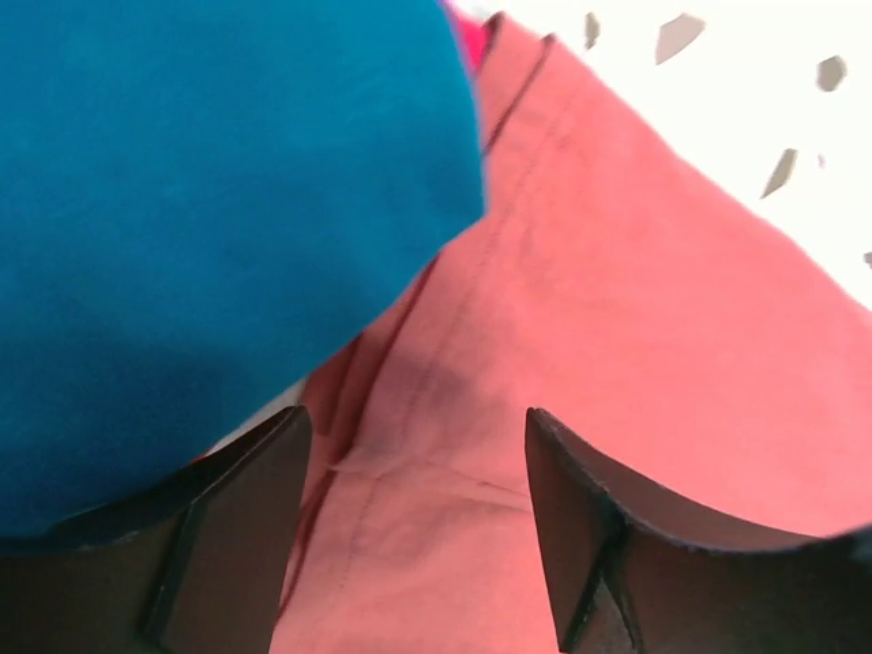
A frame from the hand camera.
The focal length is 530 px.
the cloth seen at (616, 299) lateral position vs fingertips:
Right by 2.9 in.
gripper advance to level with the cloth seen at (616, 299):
2.4 in.
